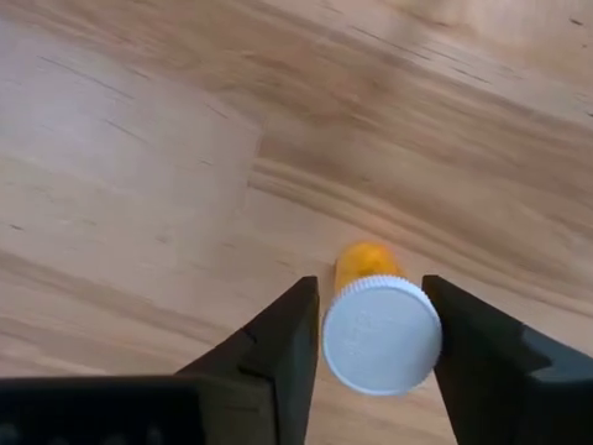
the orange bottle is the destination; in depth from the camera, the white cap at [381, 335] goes farther
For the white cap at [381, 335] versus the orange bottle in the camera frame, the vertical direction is down.
